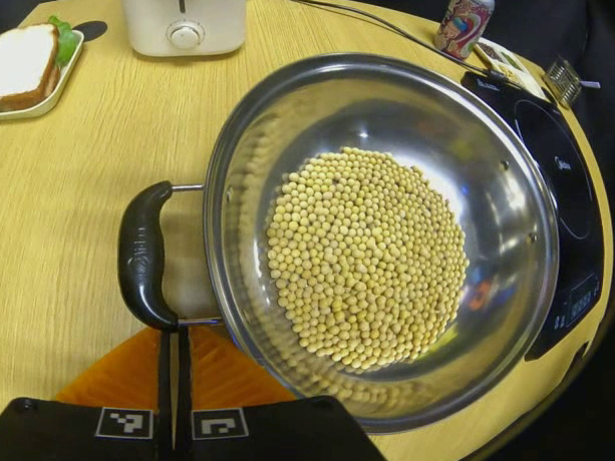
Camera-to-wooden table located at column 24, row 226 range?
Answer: ~0.153 m
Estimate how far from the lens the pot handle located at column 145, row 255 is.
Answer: ~0.121 m
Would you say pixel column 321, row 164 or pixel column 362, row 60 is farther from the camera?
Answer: pixel column 321, row 164
